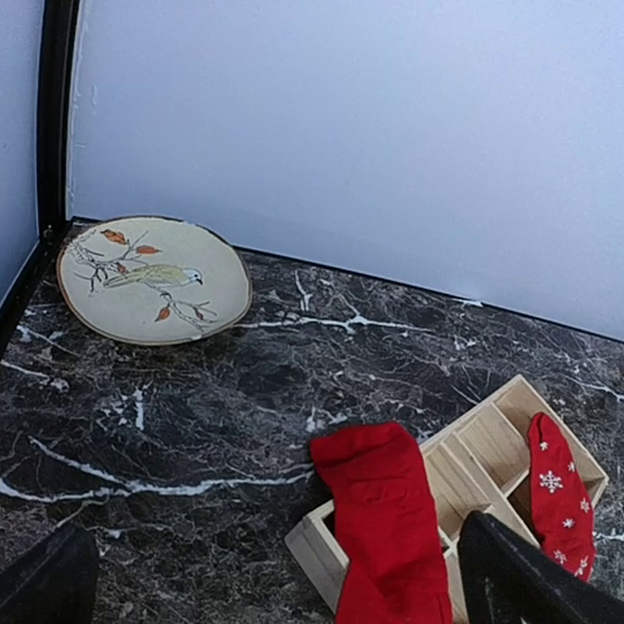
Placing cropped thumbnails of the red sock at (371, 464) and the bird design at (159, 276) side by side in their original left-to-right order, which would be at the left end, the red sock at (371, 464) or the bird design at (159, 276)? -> the bird design
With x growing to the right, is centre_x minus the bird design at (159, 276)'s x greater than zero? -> yes
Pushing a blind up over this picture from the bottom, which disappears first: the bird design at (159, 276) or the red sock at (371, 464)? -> the red sock
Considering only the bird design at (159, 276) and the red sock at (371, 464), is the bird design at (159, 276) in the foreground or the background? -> the background
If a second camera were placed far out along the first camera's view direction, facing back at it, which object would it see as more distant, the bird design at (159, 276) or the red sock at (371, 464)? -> the red sock
